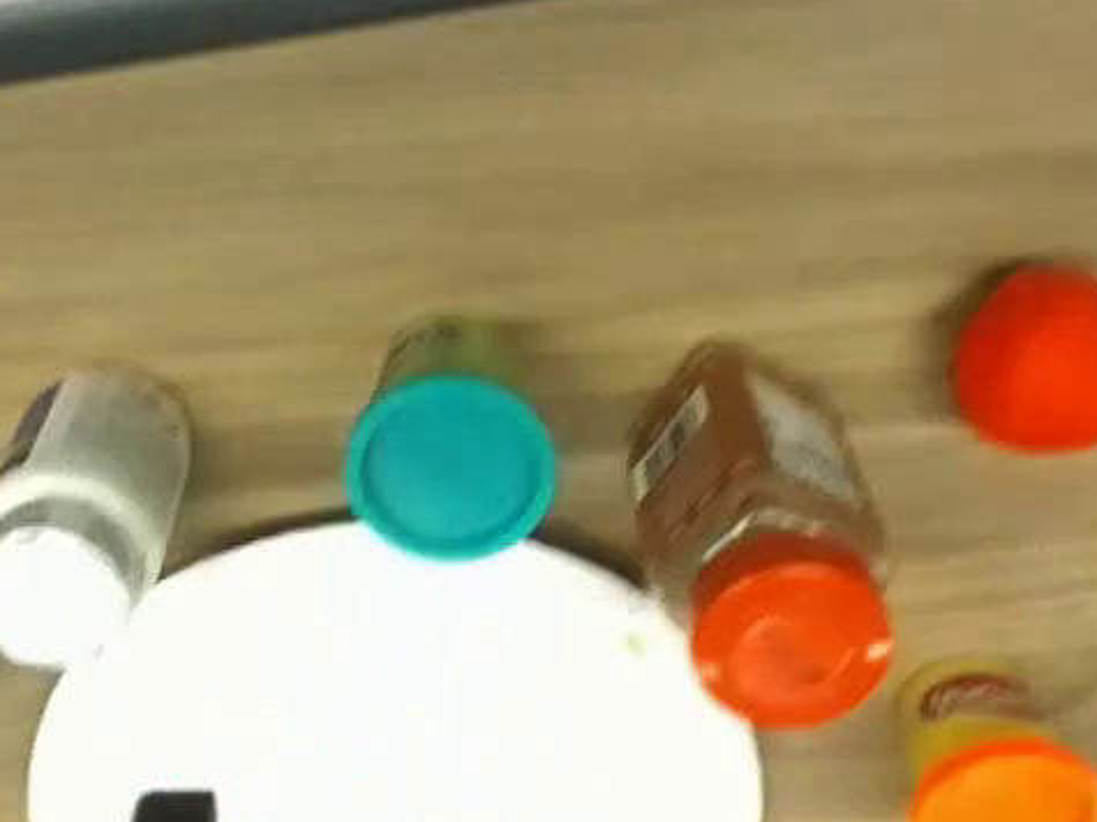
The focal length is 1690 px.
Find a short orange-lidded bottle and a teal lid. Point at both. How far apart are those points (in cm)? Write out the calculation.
Short orange-lidded bottle: at (747, 483), depth ~ 38.0 cm
Teal lid: at (449, 472), depth ~ 40.9 cm
Offset across the image ~ 6.5 cm
Depth offset = 40.9 - 38.0 = 2.9 cm
Distance = sqrt(offset across the image**2 + depth offset**2) = sqrt(6.5**2 + 2.9**2) = 7.1 cm
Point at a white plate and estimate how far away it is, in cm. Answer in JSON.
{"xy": [458, 742], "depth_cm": 52.1}
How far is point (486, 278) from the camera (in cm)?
43.5
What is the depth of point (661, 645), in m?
0.476
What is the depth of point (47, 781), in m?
0.513
